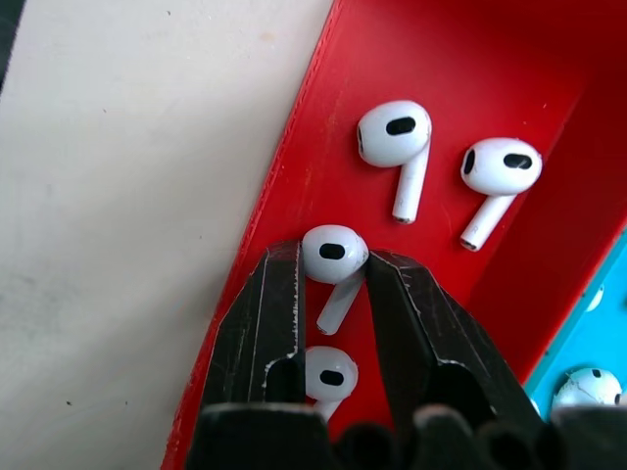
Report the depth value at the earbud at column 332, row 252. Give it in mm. It's about 90 mm away.
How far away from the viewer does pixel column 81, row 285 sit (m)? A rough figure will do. Estimated at 0.10 m.
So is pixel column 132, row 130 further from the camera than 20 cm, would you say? No
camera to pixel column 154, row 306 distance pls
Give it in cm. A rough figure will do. Roughly 11 cm from the viewpoint.
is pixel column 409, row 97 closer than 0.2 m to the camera Yes
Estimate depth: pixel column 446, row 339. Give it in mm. 66 mm or so.
